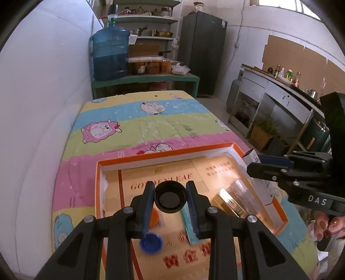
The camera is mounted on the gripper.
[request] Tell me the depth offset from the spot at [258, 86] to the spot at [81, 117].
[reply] My estimate is -0.587 meters.
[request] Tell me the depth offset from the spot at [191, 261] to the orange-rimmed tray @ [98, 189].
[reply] My estimate is 0.045 meters.
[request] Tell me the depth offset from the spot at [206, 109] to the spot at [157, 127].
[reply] My estimate is -0.133 meters.
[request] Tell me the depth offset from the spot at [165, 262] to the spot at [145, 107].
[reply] My estimate is 0.317 meters.
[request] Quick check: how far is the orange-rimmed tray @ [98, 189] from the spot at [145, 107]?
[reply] Roughly 0.343 meters.
